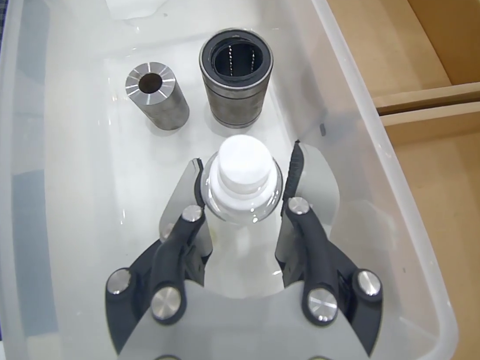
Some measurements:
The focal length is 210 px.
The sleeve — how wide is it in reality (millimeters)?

36 millimeters

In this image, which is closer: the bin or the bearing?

the bearing

